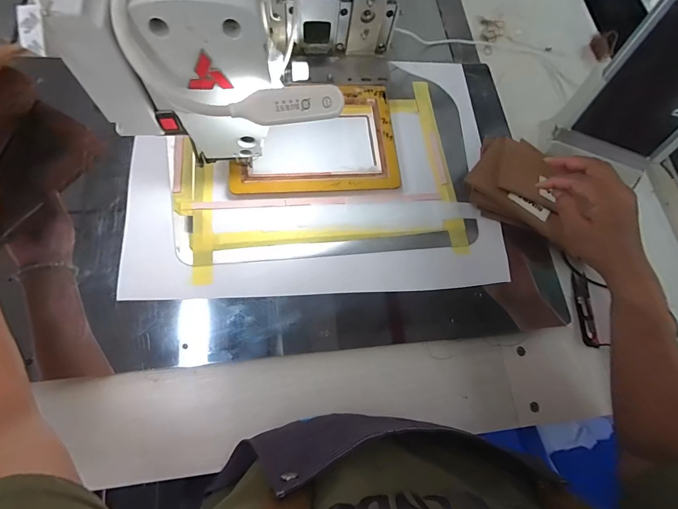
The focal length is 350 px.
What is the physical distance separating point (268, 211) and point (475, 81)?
1.371ft

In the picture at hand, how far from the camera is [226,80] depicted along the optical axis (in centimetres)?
28.9

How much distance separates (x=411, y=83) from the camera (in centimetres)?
57.6

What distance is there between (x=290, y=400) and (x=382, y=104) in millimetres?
427

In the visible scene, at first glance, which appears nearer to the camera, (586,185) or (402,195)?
(586,185)

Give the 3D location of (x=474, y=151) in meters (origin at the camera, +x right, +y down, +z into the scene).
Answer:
(0.206, -0.157, 0.534)

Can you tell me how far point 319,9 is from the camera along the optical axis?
0.476 metres

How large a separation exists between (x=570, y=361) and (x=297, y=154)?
481 millimetres

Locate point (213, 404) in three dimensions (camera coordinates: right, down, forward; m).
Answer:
(-0.144, 0.172, 0.401)

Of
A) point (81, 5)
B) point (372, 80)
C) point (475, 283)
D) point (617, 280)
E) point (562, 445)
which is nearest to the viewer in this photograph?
point (81, 5)

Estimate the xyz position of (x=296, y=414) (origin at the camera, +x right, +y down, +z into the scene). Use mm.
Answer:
(-49, 185, 406)

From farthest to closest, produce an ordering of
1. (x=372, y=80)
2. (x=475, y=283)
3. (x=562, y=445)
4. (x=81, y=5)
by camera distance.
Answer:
(x=562, y=445)
(x=372, y=80)
(x=475, y=283)
(x=81, y=5)

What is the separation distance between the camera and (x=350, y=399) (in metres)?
0.414

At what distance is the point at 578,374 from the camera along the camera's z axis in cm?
46.7

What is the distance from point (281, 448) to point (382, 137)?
408 millimetres

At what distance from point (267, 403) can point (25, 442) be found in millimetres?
213

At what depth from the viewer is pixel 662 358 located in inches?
14.24

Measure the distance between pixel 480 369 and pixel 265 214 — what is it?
1.124 ft

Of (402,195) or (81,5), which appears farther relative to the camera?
(402,195)

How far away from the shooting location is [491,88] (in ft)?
1.917

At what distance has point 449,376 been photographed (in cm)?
43.5

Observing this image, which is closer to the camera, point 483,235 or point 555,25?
point 483,235

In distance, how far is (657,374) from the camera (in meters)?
0.366
